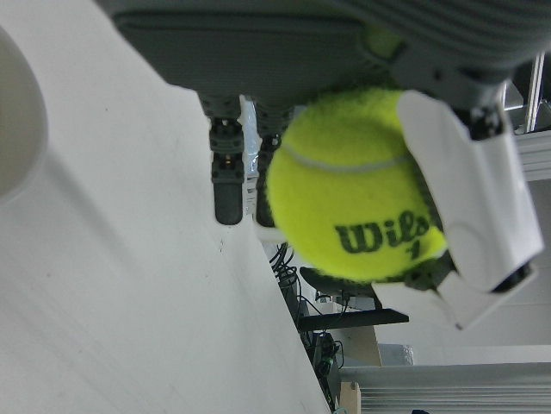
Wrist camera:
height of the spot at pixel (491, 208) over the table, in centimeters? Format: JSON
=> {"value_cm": 27.3}
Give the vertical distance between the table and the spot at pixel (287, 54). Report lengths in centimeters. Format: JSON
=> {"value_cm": 23.3}
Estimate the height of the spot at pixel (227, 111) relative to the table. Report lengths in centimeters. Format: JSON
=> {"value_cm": 19.4}
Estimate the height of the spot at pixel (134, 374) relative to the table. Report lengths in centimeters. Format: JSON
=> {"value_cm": 0.0}
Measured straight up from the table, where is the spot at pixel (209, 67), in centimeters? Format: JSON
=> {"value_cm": 21.3}
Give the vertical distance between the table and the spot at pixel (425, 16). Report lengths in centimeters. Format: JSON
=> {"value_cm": 26.1}
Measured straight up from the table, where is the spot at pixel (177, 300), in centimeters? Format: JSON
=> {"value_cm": 0.0}
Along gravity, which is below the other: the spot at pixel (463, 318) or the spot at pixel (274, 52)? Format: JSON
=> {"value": "spot at pixel (274, 52)"}
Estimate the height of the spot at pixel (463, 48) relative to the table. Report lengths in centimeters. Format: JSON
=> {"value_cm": 26.7}
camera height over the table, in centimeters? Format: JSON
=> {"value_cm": 25.2}
